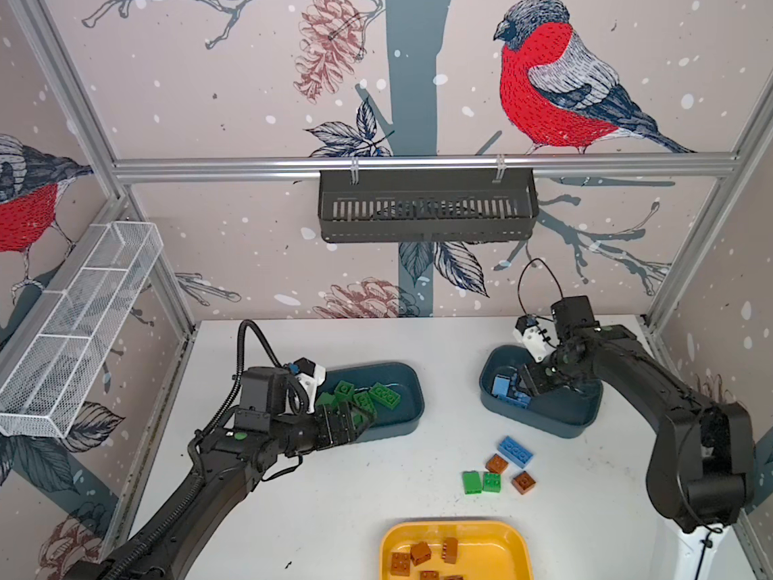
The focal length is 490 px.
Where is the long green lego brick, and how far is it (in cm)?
(382, 392), 108.6 cm
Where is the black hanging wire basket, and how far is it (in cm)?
(355, 204), 97.7 cm
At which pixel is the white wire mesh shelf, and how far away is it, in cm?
(70, 331), 80.0 cm
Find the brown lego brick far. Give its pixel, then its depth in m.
(522, 482), 0.946 m
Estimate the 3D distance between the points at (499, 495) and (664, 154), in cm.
74.3
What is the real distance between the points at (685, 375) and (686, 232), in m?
0.332
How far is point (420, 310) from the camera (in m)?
1.277
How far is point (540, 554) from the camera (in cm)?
87.2
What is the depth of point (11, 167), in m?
0.748
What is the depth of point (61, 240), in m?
0.865
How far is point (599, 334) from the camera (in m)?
0.730
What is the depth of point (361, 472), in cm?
99.2
